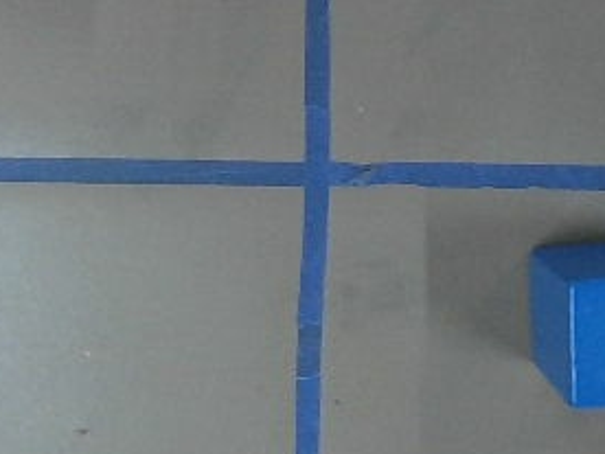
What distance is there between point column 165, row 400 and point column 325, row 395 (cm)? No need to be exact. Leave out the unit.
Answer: 7
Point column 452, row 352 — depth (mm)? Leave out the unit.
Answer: 423
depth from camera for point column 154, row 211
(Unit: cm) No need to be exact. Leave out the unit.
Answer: 40
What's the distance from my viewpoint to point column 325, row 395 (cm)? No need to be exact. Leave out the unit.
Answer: 42
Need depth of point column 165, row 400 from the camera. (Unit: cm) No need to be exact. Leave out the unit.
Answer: 42
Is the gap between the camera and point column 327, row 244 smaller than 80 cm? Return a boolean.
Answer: True
